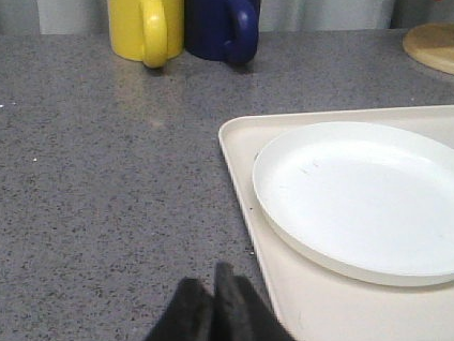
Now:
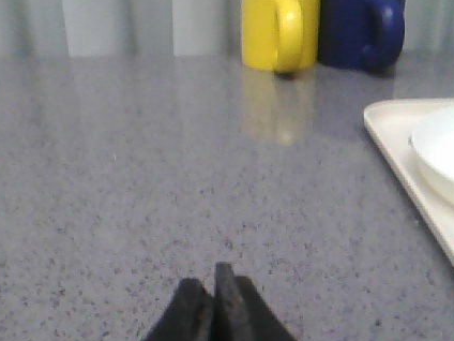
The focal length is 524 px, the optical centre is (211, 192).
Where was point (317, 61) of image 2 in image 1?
[184, 49]
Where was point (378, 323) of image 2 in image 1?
out of view
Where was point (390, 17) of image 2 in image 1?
[245, 21]
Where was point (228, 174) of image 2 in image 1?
[97, 206]
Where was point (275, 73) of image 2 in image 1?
[144, 65]
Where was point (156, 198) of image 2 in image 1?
[31, 242]
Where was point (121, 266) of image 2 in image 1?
[1, 327]
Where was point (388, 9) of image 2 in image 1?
[243, 13]
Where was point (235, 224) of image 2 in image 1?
[102, 269]
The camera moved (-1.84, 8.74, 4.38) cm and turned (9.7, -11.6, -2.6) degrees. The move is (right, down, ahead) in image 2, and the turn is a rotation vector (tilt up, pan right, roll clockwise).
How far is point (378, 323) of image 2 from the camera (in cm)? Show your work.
In image 1: out of view, so can't triangulate
Depth ≈ 21.9 cm
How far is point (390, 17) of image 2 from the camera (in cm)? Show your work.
In image 1: (245, 21)
Lens distortion: small
With the camera's turn undone = (245, 21) rotated by (-9.7, 11.6, 2.6) degrees = (357, 115)
Disparity in y = 115 − 17 = 98 px
Pixels from centre = 115 − 192 = -77 px
Depth = (focal length × move down − pixels from centre × move ahead) ÷ disparity = (524 × 8.74 − (-77) × 4.38) ÷ 98 = (4579.76 − (-337.26)) ÷ 98 = 4917.02 ÷ 98 = 50.2 cm
